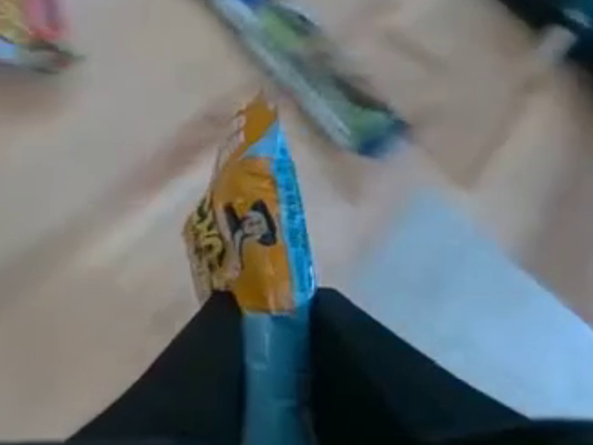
> Does the gap between the lens and the orange-blue granola bar at (x=250, y=239) exceed 7.6 inches?
No
> Does the gap between the lens and pixel (x=296, y=86) exceed 24 inches?
No
> Does the gap between the lens and pixel (x=2, y=371) exceed 10 inches?
No
> Does the gap between the lens and pixel (x=365, y=369) exceed 5 inches?
No
> Does the gap between the lens and pixel (x=243, y=203) exceed 3 inches?
Yes
> Does the gap between the lens and pixel (x=227, y=121) exceed 20 inches?
No
> Kindly provide the distance between the orange-blue granola bar at (x=250, y=239) and pixel (x=296, y=86).
About 6.2 inches apart.
